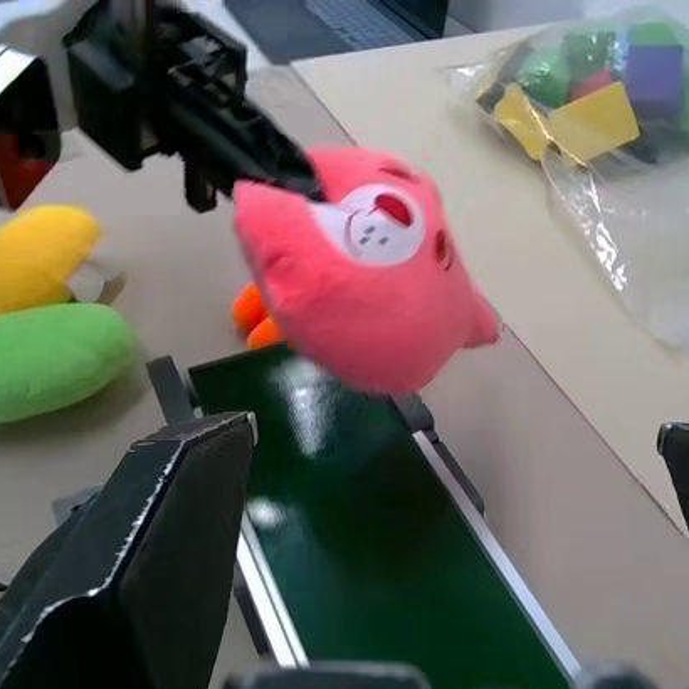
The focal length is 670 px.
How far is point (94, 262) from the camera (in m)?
0.423
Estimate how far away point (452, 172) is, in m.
0.558
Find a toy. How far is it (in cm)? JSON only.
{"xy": [363, 281], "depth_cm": 22.5}
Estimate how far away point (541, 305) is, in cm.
46.0
